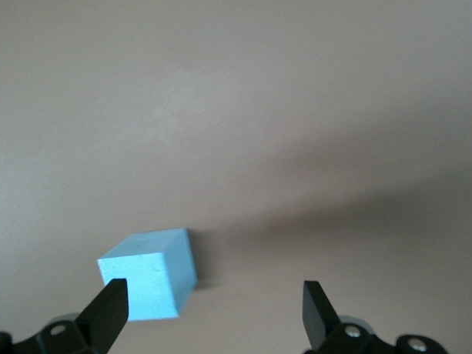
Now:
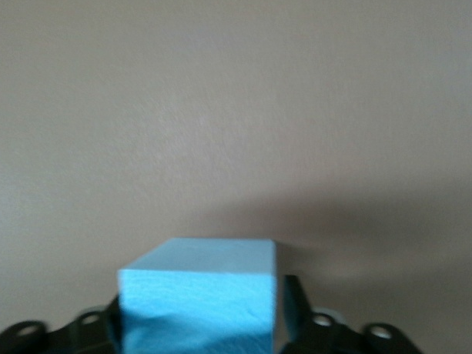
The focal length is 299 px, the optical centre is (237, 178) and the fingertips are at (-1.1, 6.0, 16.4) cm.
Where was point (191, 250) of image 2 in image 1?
[136, 242]
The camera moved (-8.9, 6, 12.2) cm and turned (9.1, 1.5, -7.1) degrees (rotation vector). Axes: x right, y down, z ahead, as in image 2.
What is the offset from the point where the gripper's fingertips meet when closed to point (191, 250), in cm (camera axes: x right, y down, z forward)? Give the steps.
Same point in image 1: (136, 242)
Lens distortion: small
With the camera's turn undone = (136, 242) rotated by (-9.1, -1.5, 7.1) degrees = (112, 280)
Disparity in x = 112 - 191 = -79 px
Pixels from centre = 112 - 237 = -125 px
Depth = (focal length · move right - pixels from centre · move ahead) / disparity = (299 · (-8.9) - (-125) · 12.2) / (-79) = (-2661.1 - (-1525)) / (-79) = -1136.1 / (-79) = 14.4 cm
Right of the camera = (x - centre x) · depth / focal length = (191 - 237) · 14.4 / 299 = -2.2 cm
Down from the camera = (y - centre y) · depth / focal length = (250 - 178) · 14.4 / 299 = 3.5 cm
From the fingertips = (right, down, depth) - fingertips = (-2.2, 3.5, 14.4) - (-1.1, 6.0, 16.4) = (-1.1, -2.5, -2.0) cm
Would the fingertips close on that exact spot? no
